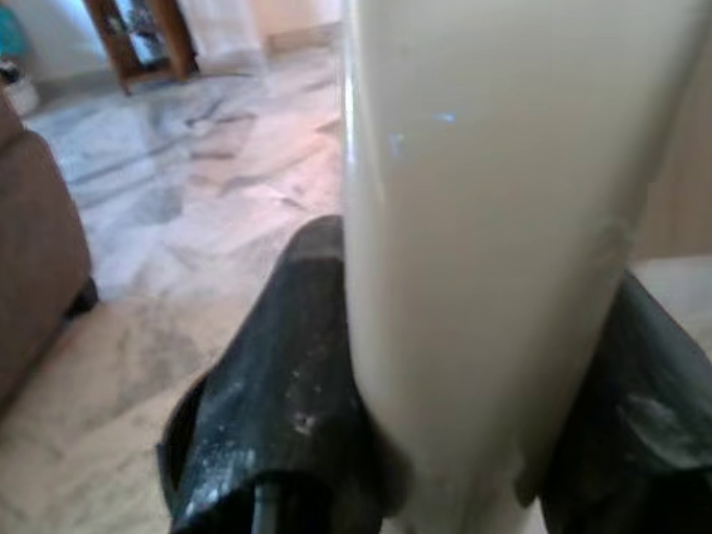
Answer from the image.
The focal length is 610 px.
1. Measure the straight-line distance from the spot at pixel (507, 220) to the spot at pixel (612, 66). Report lengths in cm. No need to be exact.
2 cm
2. What is the distance between the camera and the spot at pixel (422, 47)? Report lengths in cm. No need to be exact.
7 cm
3. Report the depth value at the spot at pixel (525, 144). Report lengths in cm. No need to be exact.
7 cm
4. the spot at pixel (643, 71) further than 3 cm from cam
Yes
